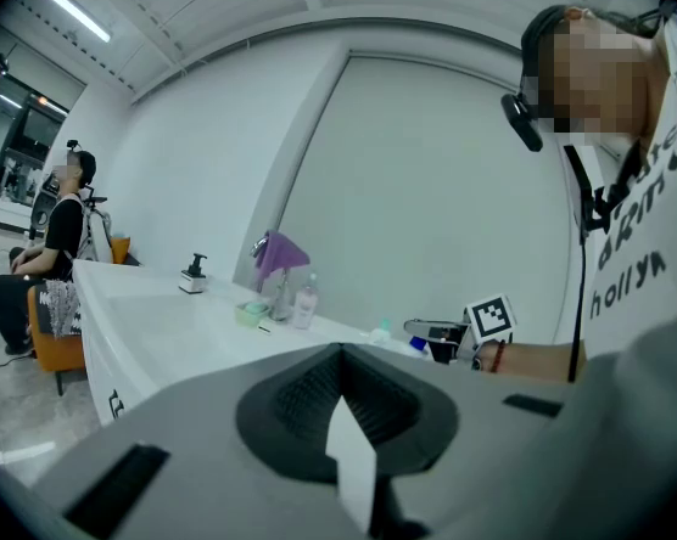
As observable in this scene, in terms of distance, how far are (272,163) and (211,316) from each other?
25.28 inches

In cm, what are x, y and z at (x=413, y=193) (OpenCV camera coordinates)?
(34.2, -34.3, 75.5)

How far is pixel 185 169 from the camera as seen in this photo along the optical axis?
82.6cm

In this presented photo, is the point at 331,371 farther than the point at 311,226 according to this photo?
No

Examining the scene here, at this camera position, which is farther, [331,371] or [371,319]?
[371,319]

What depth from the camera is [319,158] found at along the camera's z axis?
2.766 ft

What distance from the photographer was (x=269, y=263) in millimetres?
474

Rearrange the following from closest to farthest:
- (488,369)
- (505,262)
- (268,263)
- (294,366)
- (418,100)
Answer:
(294,366)
(488,369)
(268,263)
(505,262)
(418,100)

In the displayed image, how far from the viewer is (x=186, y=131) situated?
2.882 ft

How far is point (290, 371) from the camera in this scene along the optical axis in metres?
0.076

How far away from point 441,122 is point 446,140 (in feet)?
0.443

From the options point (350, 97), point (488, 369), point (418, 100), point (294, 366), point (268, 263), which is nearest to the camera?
point (294, 366)

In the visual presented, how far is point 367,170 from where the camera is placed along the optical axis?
797 millimetres

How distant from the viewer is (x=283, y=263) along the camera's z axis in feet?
1.689

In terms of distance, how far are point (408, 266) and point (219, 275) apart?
80.1 cm

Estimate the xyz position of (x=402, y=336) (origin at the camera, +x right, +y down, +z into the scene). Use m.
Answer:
(0.270, 0.287, 0.745)

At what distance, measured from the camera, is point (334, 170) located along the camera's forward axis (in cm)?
82.5

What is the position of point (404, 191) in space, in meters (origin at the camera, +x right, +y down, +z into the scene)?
(0.304, -0.356, 0.762)

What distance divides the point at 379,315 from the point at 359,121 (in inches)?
39.86

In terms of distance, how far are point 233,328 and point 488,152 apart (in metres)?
1.356

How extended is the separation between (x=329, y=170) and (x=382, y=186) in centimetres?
27.9

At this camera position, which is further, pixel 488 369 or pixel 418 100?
pixel 418 100

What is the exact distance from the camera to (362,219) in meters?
0.793
